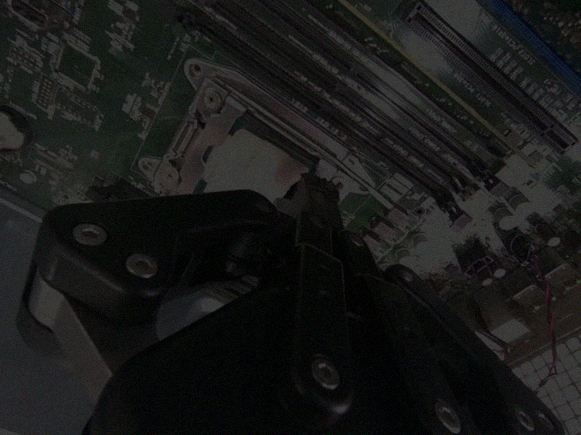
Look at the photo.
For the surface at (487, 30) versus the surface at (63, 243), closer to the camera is the surface at (63, 243).
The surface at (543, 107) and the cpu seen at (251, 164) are 0.128 m apart.
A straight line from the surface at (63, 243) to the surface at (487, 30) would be 0.157 m long.
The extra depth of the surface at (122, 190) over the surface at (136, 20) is 0.040 m.
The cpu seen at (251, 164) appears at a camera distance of 0.168 m.
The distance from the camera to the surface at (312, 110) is 0.158 m.
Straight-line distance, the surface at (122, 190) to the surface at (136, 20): 0.081 m.
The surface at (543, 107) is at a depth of 0.150 m.
